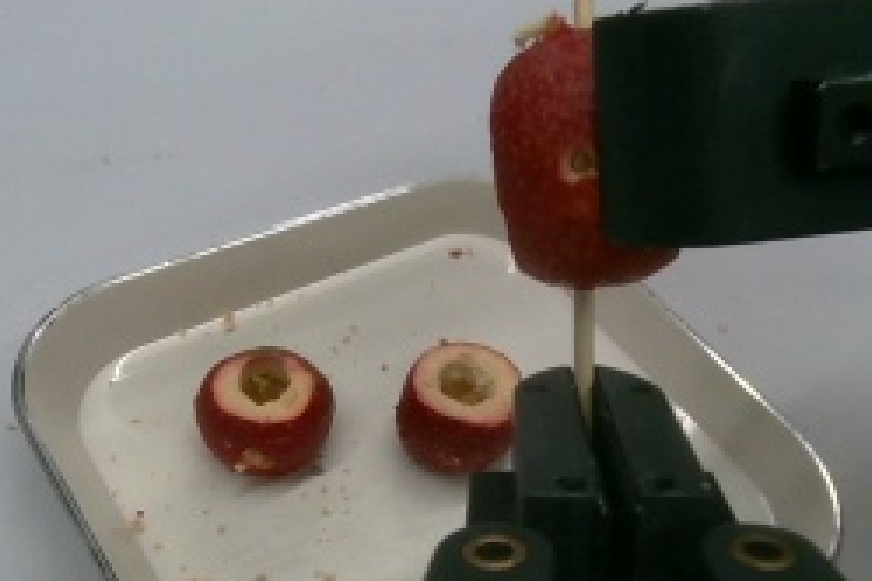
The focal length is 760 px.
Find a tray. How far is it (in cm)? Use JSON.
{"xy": [250, 565], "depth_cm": 15.8}
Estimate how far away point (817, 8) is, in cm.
7.0
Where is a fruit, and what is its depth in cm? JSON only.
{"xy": [267, 397], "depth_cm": 16.9}
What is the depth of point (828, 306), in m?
0.260
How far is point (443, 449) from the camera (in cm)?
16.9
